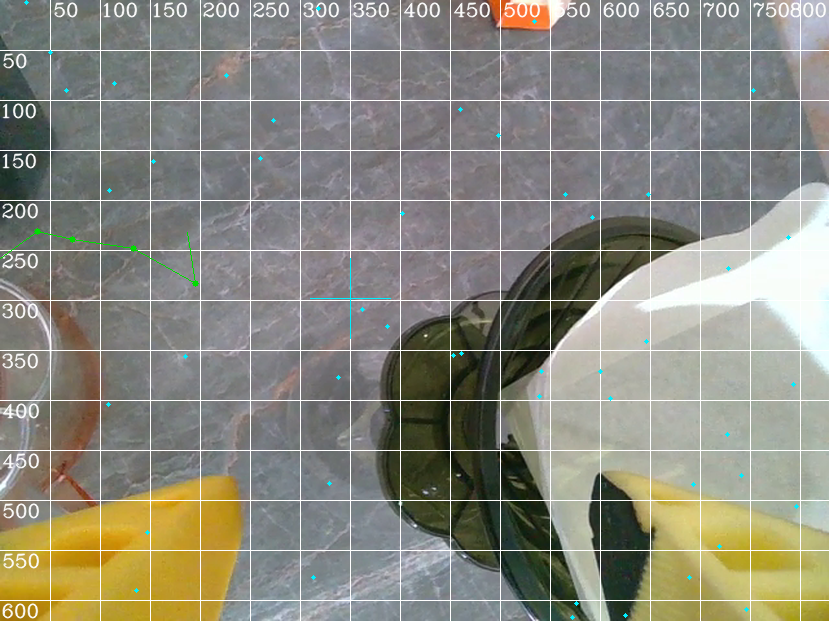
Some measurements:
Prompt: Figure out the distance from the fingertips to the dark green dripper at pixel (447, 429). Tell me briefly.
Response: Something like 7.9 cm.

